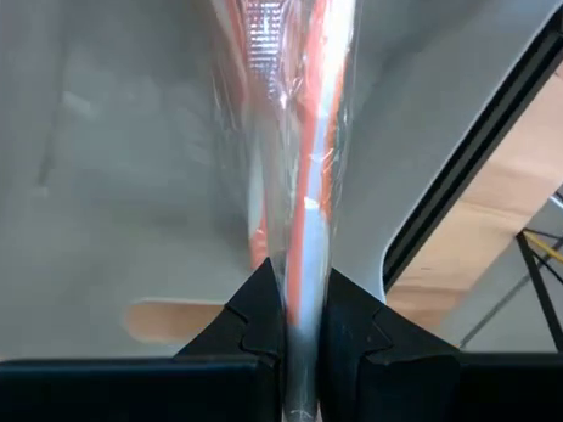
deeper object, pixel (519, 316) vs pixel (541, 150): pixel (519, 316)
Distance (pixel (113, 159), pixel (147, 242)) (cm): 4.6
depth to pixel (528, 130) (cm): 24.1
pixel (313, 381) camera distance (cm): 8.0
